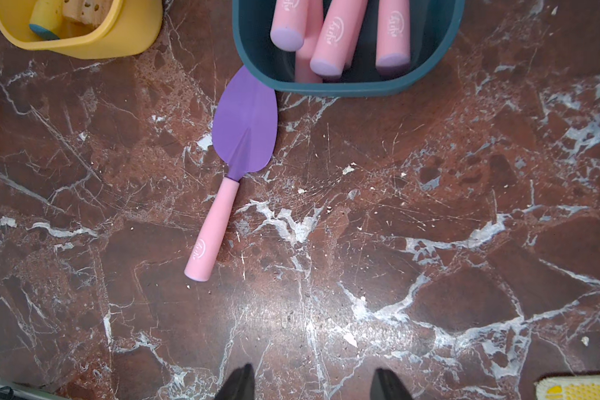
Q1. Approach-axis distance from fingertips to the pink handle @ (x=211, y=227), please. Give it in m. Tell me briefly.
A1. Something like 0.195 m.

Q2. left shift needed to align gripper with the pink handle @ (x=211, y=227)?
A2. Yep.

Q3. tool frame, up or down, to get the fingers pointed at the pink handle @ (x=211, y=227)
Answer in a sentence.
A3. Move the gripper down.

